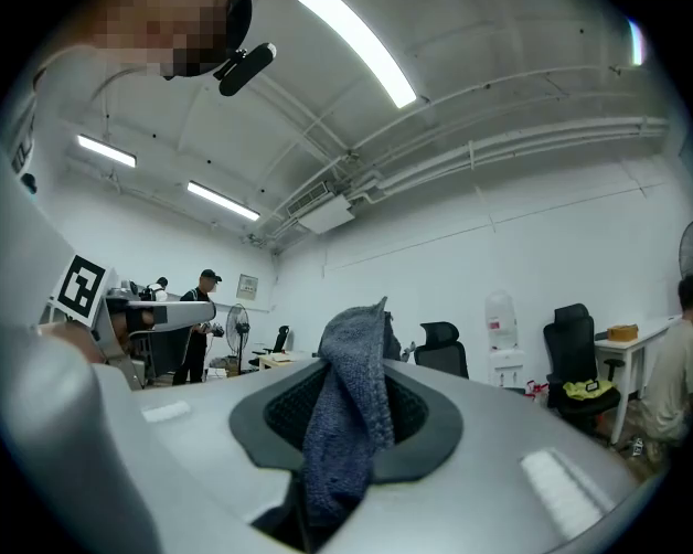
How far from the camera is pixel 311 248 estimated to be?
11.349 feet

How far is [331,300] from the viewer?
2724 mm

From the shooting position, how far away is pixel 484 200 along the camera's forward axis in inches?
60.51

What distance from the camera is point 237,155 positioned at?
75.02 inches

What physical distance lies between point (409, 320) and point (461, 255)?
95.1 centimetres

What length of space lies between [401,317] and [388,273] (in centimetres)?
60.8

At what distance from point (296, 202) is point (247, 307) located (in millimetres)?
2613

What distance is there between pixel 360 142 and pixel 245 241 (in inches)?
129.98

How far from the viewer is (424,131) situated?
5.587ft

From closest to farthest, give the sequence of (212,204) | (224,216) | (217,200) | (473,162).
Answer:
(473,162), (217,200), (212,204), (224,216)

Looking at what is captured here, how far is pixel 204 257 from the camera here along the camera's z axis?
286.4cm

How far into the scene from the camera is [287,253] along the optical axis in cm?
406.0

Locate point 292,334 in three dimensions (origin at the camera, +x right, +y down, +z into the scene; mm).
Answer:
(-1057, 1147, 3114)

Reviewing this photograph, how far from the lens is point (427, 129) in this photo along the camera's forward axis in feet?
5.467

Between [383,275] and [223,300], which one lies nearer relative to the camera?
[383,275]

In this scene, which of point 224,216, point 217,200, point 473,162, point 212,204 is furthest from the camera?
point 224,216

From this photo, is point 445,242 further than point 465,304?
Yes

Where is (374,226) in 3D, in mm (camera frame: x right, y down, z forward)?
(446, -797, 2553)

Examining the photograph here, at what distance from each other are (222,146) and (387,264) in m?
2.991

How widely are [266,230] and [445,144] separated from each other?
3.784m

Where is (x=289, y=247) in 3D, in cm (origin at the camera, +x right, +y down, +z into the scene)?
(-144.2, -74.0, 406.2)

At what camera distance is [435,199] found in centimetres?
198.4
